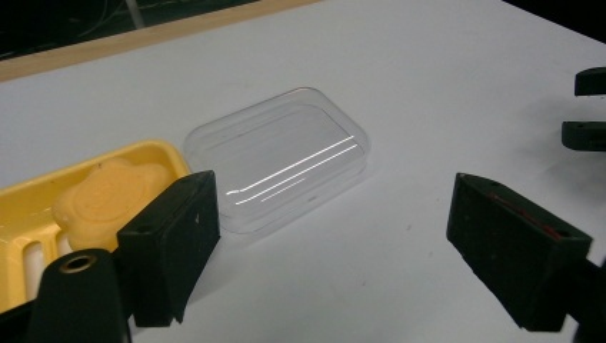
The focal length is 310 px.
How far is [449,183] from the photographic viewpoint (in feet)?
0.999

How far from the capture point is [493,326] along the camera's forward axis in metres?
0.232
